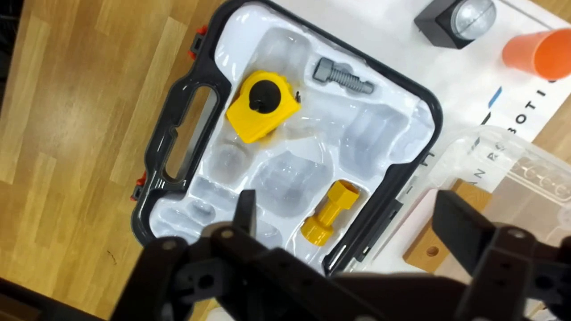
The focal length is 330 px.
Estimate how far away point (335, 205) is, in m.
0.31
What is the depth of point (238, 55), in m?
0.27
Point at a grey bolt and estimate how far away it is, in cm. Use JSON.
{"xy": [341, 76], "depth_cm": 27.2}
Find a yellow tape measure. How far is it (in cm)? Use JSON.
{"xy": [242, 113], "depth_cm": 29.8}
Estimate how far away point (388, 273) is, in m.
0.39
